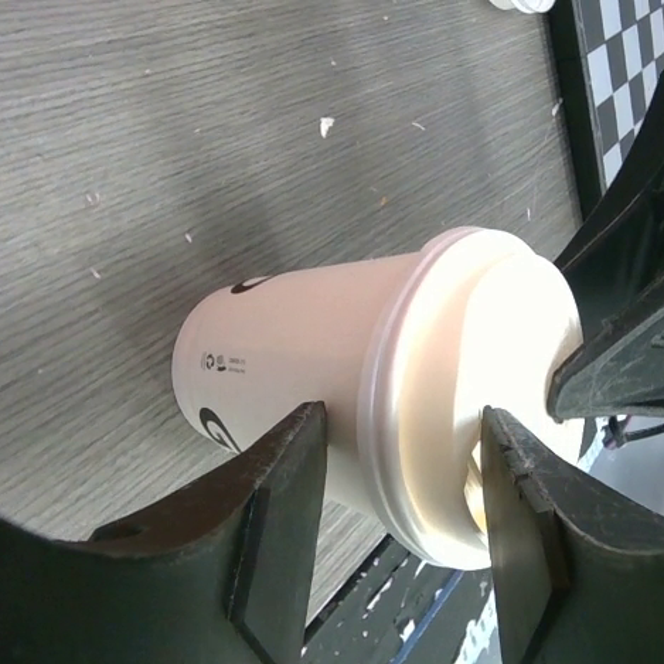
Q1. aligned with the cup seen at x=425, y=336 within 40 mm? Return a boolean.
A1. True

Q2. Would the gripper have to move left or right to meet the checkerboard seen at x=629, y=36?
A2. Right.

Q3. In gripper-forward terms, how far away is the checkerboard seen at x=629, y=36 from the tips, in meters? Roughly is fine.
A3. 0.40 m.

